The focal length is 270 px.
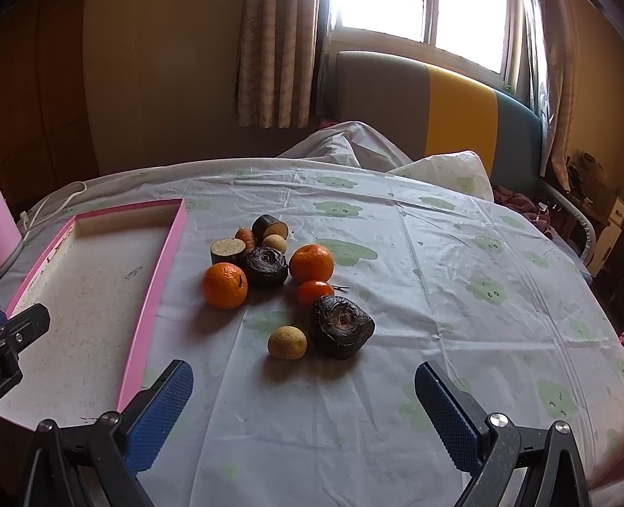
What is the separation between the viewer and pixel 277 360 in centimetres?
17.8

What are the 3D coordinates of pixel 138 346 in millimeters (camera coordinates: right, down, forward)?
(-120, 61, 147)

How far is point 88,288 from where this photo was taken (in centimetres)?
20.6

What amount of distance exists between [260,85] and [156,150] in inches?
29.97

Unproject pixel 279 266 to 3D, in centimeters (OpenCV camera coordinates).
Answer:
(-2.9, 1.2, 23.5)

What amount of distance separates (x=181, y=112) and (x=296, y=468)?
1.498m

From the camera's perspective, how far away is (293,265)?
0.773 ft

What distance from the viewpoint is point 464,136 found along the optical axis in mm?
955

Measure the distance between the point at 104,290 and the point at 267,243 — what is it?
181 mm

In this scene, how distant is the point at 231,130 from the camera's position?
47.22 inches

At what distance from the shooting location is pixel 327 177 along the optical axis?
18.11 inches

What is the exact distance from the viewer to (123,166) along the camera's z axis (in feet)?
4.264

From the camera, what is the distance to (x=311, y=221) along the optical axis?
0.341 meters

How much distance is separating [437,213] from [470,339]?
0.248 m

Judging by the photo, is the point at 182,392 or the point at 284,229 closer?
the point at 182,392

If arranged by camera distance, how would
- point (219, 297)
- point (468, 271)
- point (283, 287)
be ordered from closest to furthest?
point (219, 297) < point (283, 287) < point (468, 271)

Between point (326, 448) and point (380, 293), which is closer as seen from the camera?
point (326, 448)

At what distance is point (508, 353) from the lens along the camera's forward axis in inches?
7.49

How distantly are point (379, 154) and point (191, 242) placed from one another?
0.668m

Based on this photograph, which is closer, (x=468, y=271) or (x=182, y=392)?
(x=182, y=392)

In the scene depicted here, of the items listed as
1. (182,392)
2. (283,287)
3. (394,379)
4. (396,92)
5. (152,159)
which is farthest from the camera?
(152,159)

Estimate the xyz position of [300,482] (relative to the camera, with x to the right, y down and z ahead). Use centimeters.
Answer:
(-0.5, 12.8, 10.9)

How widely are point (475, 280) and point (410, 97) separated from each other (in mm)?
946
